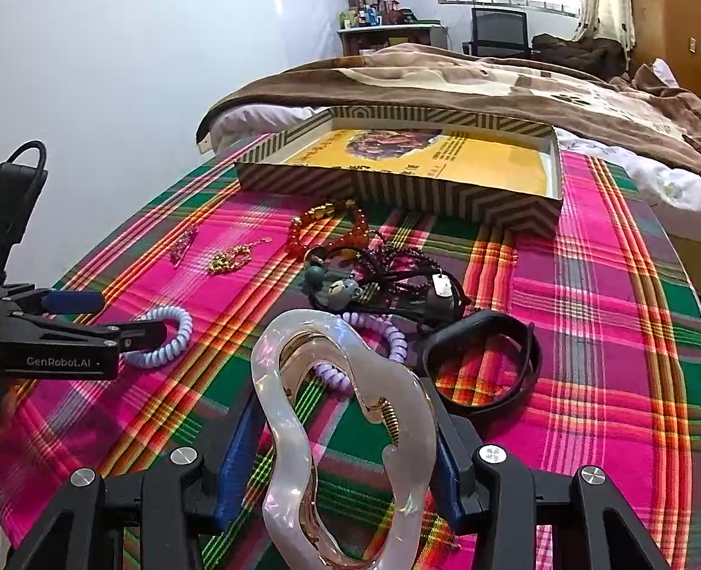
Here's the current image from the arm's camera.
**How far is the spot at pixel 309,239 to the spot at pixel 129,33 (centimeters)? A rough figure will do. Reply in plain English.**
The straight-line distance between the spot at pixel 309,239 and the spot at pixel 129,33 is 149cm.

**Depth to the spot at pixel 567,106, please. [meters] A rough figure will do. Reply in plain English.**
The camera is separated from the spot at pixel 567,106 by 0.78m.

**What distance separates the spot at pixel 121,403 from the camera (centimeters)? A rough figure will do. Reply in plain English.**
Relative to the camera, the spot at pixel 121,403 sits at a depth of 17cm.

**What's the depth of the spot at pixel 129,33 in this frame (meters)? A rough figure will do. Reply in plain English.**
The camera is separated from the spot at pixel 129,33 by 0.97m.

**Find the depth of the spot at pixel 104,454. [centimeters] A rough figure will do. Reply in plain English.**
The distance between the lens and the spot at pixel 104,454 is 15cm.

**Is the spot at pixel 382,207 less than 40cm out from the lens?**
yes

